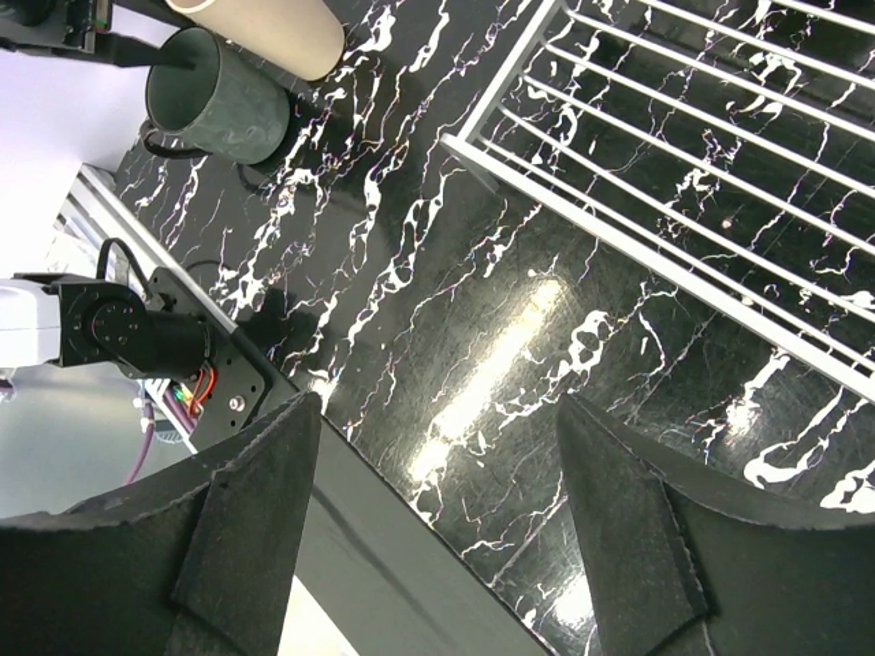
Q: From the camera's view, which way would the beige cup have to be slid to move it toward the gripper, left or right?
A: Right.
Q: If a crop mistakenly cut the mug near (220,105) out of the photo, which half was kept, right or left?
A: Right.
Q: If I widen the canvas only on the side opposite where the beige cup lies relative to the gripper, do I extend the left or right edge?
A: Right.
